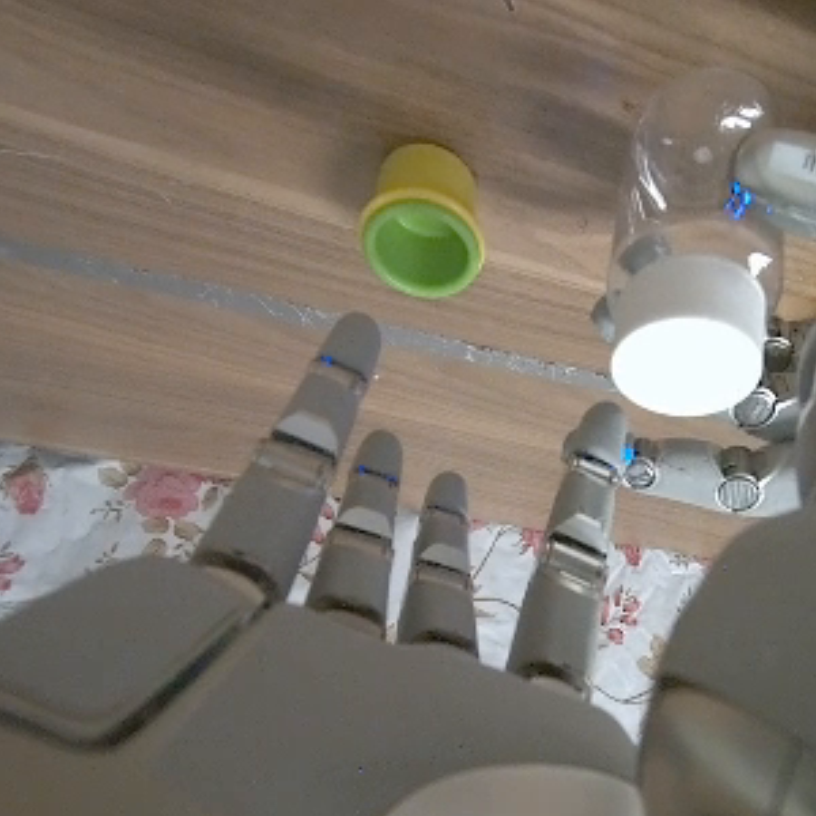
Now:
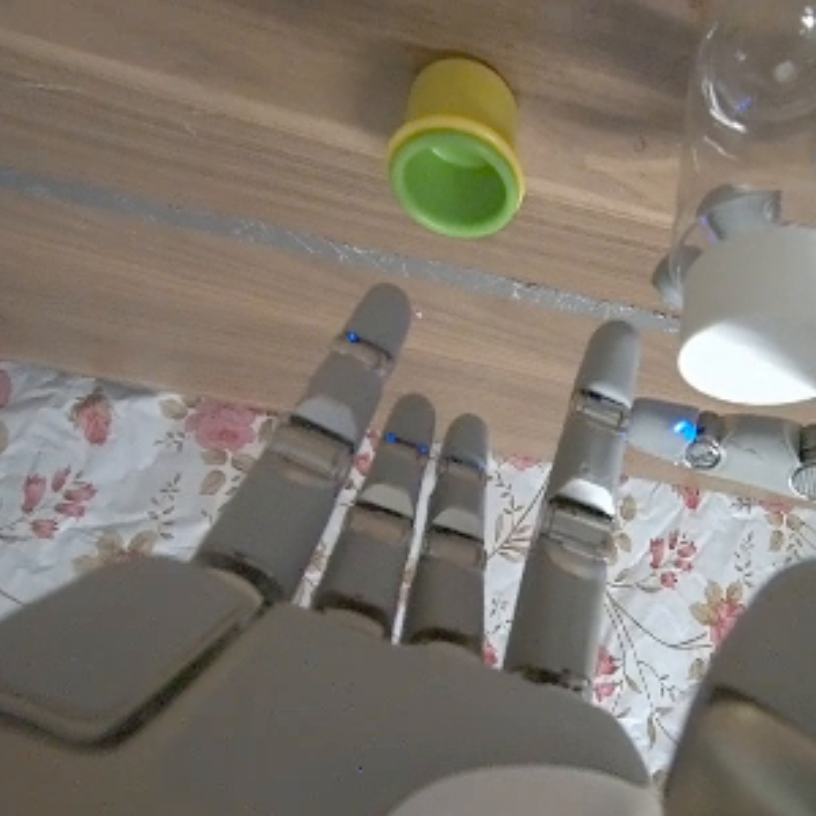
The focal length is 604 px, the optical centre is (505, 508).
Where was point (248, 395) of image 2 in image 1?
[196, 462]
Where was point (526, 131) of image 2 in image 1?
[483, 208]
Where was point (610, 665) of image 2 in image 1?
hidden
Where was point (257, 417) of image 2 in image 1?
[202, 485]
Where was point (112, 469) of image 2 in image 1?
[43, 539]
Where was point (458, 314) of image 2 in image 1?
[413, 375]
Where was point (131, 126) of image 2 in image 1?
[106, 193]
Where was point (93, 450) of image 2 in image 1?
[23, 520]
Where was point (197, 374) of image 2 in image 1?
[142, 440]
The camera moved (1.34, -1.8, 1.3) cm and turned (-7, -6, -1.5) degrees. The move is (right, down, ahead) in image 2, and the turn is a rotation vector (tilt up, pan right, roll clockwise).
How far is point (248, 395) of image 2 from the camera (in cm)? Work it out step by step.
Match in image 1: (196, 462)
Lens distortion: small, but non-square pixels can throw off triangulation
Estimated depth ≈ 53.4 cm
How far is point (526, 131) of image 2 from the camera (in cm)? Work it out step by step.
Match in image 1: (483, 208)
Lens distortion: small, but non-square pixels can throw off triangulation
Estimated depth ≈ 25.2 cm
